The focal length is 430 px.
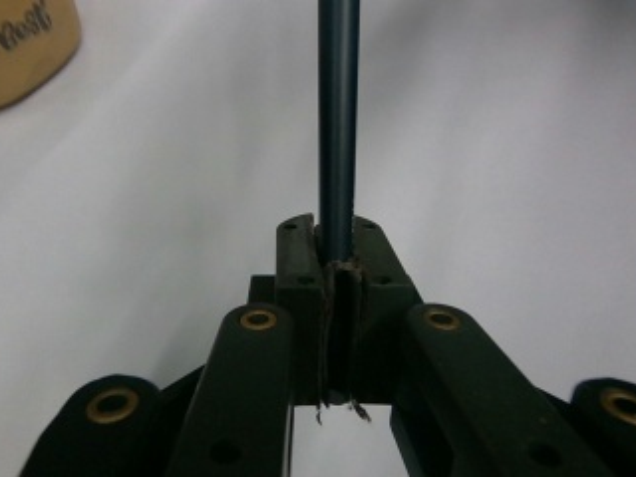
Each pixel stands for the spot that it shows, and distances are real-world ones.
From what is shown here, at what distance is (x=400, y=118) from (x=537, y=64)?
0.097 meters

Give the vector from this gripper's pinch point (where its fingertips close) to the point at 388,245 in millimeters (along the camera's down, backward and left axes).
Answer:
(-1, 17, -14)

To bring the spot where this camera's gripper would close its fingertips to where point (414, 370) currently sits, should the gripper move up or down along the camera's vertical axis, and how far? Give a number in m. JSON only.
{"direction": "down", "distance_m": 0.019}

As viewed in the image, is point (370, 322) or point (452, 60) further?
point (452, 60)

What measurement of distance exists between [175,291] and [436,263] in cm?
11.2

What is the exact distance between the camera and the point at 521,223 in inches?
8.20

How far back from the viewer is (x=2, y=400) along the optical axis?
14.6 cm

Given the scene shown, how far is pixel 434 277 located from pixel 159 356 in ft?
0.385

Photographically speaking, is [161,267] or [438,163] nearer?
[161,267]

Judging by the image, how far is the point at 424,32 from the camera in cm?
26.1

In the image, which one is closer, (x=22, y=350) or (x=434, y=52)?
(x=22, y=350)

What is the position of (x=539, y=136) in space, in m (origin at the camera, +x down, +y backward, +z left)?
(-0.054, -0.234, -0.115)

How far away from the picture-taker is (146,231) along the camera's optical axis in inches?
7.19

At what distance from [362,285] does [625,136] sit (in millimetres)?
231

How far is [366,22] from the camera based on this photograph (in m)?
0.258

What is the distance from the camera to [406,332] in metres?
0.075

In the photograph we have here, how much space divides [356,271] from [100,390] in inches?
1.90

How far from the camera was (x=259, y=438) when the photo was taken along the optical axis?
50mm

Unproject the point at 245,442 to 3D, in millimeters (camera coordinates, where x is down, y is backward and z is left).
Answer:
(24, -49, 8)

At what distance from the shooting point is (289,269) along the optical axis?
8.4 centimetres

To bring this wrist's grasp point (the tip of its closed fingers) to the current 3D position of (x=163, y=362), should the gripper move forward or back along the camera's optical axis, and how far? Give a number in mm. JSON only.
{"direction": "forward", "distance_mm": 48}

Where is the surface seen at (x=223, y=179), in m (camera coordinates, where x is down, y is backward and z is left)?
(-0.027, -0.199, 0.044)

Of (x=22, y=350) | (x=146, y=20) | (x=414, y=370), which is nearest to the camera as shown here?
(x=414, y=370)

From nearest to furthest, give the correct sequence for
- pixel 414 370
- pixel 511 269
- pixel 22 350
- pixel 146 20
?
pixel 414 370, pixel 22 350, pixel 511 269, pixel 146 20

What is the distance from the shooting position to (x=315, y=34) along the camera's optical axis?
0.249 metres

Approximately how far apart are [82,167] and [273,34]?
13.0 centimetres

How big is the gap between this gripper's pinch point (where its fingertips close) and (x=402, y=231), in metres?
0.094
